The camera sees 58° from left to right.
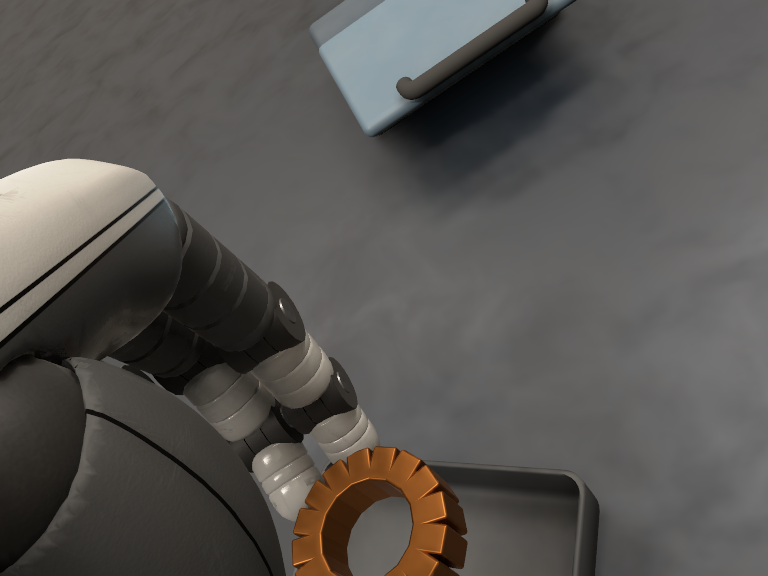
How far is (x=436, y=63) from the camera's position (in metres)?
0.467

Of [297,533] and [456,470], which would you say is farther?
[456,470]

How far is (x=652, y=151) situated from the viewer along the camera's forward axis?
41.9 centimetres

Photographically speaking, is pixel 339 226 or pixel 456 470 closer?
pixel 456 470

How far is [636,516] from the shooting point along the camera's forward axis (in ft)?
1.013

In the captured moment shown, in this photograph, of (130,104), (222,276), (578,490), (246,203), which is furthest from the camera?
(130,104)

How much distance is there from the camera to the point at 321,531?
22.7 cm

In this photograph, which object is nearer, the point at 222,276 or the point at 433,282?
the point at 222,276

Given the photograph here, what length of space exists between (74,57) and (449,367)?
2.933 feet

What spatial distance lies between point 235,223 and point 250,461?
1.219ft

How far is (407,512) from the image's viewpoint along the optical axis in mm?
359

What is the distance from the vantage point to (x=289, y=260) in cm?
52.5

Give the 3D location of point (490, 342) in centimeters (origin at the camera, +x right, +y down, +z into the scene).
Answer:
(6.1, 3.1, 39.7)

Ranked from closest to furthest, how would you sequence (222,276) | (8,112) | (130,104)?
(222,276) → (130,104) → (8,112)

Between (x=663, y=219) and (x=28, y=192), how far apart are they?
34.5 centimetres

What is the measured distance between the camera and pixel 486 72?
539mm

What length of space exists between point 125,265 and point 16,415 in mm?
46

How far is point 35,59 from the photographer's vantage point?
1117 mm

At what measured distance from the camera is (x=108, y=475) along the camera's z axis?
0.095 meters

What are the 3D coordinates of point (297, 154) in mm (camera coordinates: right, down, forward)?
(-75, -116, 601)

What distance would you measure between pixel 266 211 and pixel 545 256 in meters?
0.258

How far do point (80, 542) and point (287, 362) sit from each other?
12.6 cm

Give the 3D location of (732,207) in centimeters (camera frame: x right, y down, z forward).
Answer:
(18.8, -4.3, 37.2)
